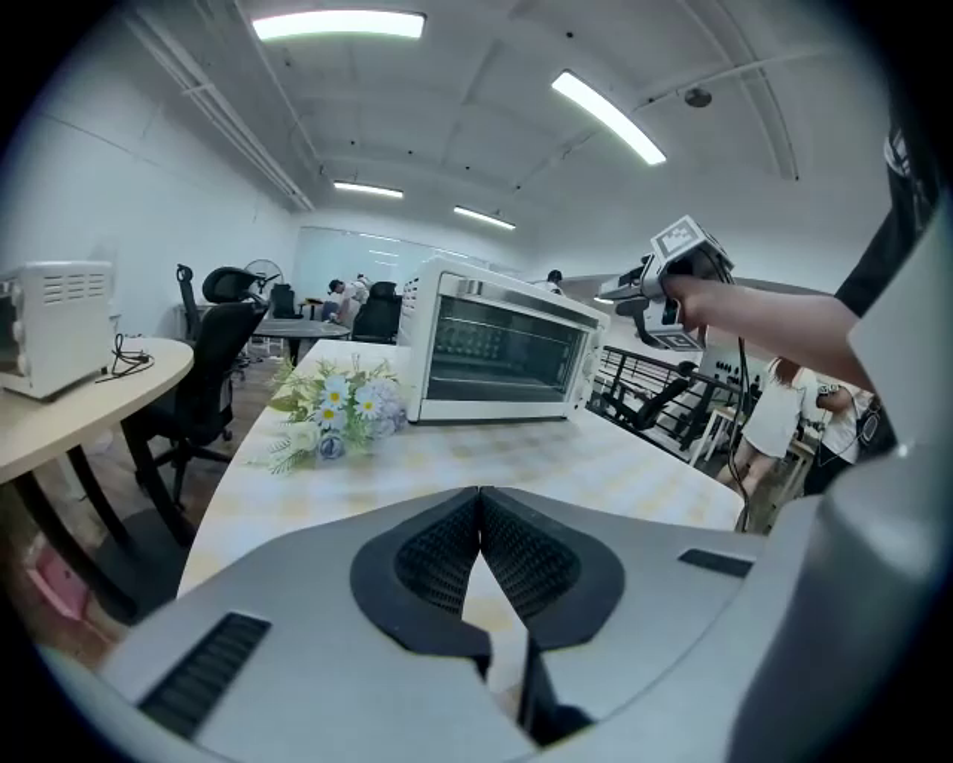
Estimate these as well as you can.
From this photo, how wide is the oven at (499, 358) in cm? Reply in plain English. The oven at (499, 358) measures 26.3 cm across.
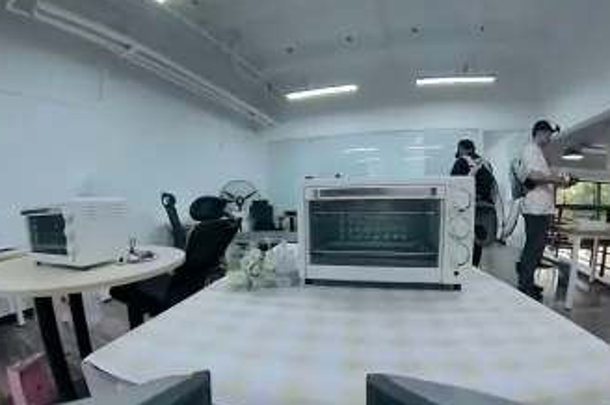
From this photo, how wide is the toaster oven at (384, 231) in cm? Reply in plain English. The toaster oven at (384, 231) measures 26.0 cm across.
